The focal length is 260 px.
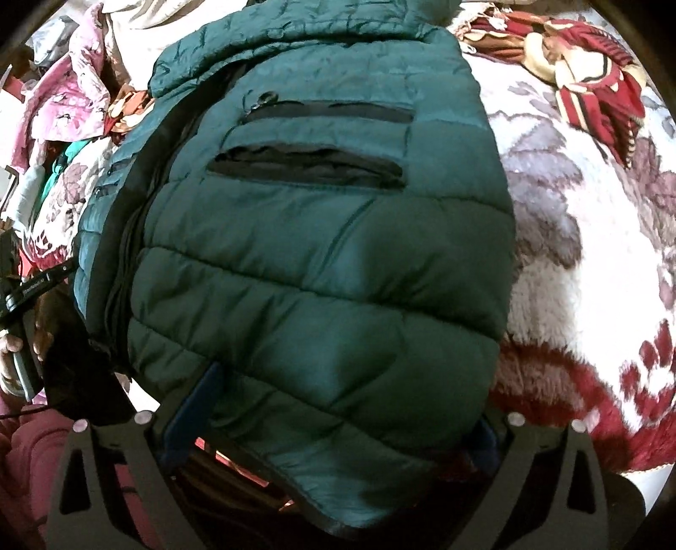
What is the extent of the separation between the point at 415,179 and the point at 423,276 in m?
0.04

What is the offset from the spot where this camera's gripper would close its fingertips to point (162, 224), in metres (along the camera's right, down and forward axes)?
(-0.100, -0.075, 0.001)

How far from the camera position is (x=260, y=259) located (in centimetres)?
10.0

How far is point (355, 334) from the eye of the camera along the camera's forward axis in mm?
83

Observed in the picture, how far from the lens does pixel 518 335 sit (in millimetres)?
93

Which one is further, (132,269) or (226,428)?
(132,269)

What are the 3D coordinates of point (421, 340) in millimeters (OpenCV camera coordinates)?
(30, 16, 76)

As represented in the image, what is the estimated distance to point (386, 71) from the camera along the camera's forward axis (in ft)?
0.38

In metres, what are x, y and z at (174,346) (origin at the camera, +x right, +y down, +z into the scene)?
(-0.077, 0.028, 0.112)

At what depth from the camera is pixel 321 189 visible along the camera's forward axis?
101 mm

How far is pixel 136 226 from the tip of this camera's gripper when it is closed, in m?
0.16

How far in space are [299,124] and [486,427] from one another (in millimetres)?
161

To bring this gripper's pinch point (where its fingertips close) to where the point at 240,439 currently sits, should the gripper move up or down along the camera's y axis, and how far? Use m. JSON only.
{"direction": "down", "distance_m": 0.028}

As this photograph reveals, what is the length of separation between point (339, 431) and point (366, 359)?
0.03 m

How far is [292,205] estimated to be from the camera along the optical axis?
0.333ft

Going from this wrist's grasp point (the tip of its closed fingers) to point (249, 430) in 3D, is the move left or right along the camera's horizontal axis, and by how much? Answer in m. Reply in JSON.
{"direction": "left", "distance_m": 0.033}

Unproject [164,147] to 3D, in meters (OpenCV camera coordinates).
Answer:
(-0.146, -0.128, 0.174)

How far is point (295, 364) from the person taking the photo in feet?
0.29

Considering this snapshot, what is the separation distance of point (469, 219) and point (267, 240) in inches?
3.05

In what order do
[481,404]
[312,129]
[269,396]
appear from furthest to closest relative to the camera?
1. [312,129]
2. [269,396]
3. [481,404]

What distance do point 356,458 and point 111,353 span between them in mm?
187

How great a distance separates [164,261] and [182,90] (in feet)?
1.05

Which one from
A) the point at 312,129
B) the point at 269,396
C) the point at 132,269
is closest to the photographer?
the point at 269,396

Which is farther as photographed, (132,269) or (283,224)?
(132,269)

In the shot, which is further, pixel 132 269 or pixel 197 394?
pixel 132 269

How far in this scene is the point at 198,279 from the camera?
0.11m

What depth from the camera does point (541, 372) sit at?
0.278 feet
